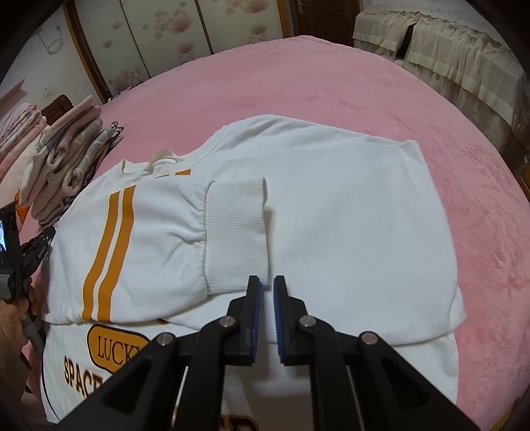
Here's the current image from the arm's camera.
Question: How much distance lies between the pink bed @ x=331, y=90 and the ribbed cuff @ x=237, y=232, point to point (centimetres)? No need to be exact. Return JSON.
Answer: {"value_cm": 28}

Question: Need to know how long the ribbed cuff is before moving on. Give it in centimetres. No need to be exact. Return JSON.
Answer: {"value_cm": 8}

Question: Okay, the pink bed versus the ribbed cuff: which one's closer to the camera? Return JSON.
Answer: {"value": "ribbed cuff"}

